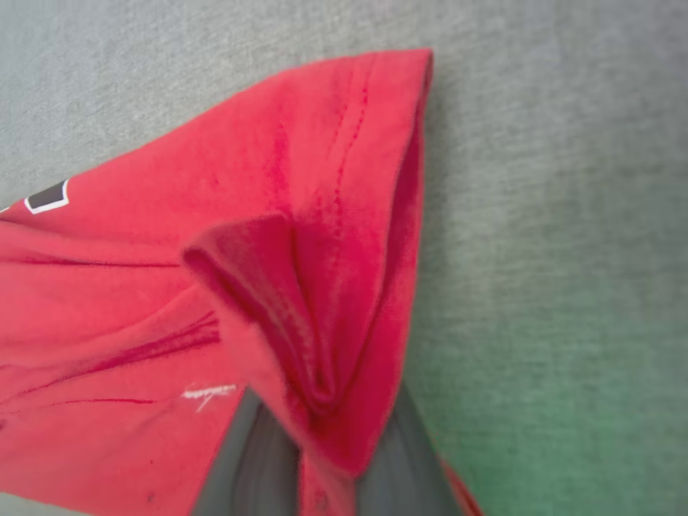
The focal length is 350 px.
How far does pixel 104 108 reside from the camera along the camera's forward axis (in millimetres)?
142

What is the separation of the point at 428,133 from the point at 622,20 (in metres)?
0.047

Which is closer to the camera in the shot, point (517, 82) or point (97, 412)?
point (517, 82)

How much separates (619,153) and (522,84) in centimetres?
2.6

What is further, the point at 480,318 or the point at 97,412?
the point at 97,412

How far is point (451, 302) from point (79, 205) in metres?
0.141

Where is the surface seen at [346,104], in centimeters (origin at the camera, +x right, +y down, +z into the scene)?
(0.1, -4.0, 9.0)

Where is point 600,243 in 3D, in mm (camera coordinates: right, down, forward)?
(56, -3, 78)

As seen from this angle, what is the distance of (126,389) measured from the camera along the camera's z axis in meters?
0.126

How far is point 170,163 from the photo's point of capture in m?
0.111

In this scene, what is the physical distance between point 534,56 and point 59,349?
0.636 ft

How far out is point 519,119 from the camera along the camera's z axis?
83 mm

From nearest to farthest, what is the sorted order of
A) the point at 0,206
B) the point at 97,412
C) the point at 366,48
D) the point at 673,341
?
the point at 673,341, the point at 366,48, the point at 97,412, the point at 0,206

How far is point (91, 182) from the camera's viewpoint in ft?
0.416

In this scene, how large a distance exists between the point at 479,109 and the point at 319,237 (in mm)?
50

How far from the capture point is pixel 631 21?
76 mm

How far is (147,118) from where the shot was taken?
12.9cm

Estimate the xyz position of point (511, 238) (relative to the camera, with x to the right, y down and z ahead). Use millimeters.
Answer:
(39, -5, 84)

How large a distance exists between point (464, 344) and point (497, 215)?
0.032 meters

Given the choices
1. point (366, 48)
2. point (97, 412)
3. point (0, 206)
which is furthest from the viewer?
point (0, 206)

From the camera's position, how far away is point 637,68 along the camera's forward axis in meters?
0.075

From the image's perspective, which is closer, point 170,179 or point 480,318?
point 480,318

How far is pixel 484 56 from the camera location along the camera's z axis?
0.283 feet
